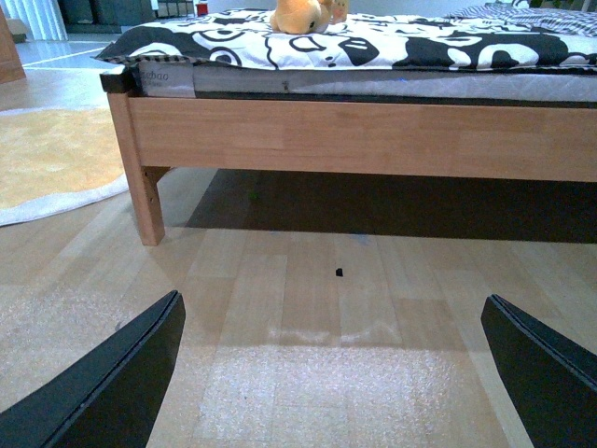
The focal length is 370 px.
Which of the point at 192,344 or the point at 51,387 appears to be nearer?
the point at 51,387

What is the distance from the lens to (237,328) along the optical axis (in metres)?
0.760

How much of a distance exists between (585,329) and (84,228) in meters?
1.267

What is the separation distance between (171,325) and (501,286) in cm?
97.1

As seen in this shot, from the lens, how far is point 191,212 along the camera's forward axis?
1.129 meters

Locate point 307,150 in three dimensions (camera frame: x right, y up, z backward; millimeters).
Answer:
(20, 173, -821)

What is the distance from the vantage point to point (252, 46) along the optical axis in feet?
2.434

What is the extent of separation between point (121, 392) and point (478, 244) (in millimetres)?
1116

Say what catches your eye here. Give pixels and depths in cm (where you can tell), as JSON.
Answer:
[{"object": "pale round rug", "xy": [51, 158]}, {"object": "corner leg", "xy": [140, 177], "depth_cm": 85.3}]

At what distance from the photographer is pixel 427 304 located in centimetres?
83.2

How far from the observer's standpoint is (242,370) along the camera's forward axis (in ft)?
2.200

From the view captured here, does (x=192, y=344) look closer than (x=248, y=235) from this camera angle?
Yes

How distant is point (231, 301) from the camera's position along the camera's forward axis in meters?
0.828

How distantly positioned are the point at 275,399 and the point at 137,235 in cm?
62.6

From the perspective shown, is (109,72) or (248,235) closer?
(109,72)

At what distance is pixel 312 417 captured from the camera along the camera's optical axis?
601 mm

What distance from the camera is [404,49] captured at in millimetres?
746

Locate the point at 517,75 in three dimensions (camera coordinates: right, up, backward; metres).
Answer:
(0.445, 0.313, -0.749)
